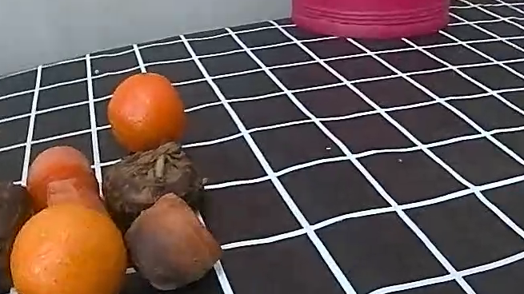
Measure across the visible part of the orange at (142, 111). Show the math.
Physical size ≈ 3.9 cm
Endpoints: (108, 122), (181, 99)
Size in pixels = √((181 - 108)² + (122 - 99)²) = 77 px
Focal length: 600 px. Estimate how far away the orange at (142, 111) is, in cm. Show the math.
Distance = focal length × physical size / size in pixels = 600 × 3.9 / 77 = 30.4 cm
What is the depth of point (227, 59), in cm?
42.9
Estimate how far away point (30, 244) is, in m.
0.186
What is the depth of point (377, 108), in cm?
34.2
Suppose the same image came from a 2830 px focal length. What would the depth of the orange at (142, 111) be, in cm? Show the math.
Distance = focal length × physical size / size in pixels = 2830 × 3.9 / 77 = 143.3 cm
